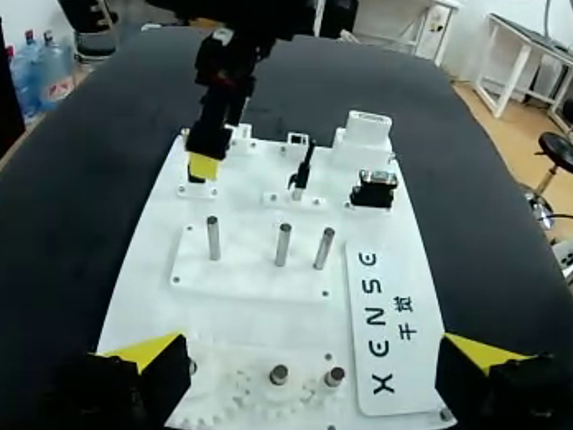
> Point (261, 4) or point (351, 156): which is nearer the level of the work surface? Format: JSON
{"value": "point (351, 156)"}
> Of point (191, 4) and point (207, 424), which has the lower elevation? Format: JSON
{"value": "point (207, 424)"}
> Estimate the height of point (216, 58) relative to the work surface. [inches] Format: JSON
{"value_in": 5.7}
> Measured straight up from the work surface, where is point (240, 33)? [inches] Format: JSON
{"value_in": 6.4}
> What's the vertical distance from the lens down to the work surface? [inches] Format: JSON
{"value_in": 8.8}
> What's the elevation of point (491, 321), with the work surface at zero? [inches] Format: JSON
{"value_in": 0.0}
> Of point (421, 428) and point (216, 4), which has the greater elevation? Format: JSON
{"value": "point (216, 4)"}
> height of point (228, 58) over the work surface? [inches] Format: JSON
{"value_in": 5.7}
